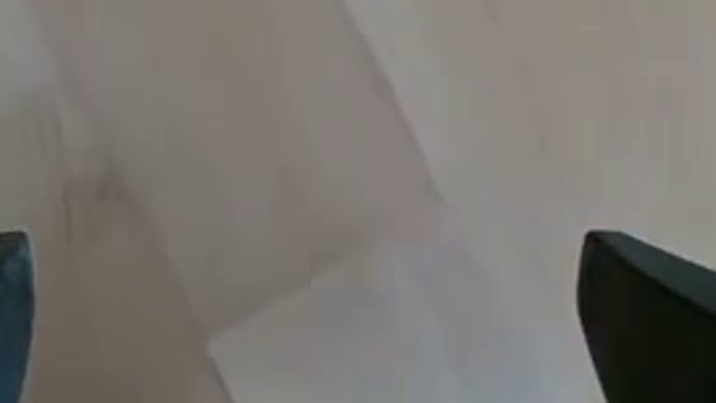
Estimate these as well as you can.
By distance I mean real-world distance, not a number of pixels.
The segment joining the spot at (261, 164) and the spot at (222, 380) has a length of 3.5 cm.
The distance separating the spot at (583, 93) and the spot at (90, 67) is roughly 8.6 cm.
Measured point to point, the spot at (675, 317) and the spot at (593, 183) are 6.7 cm apart.
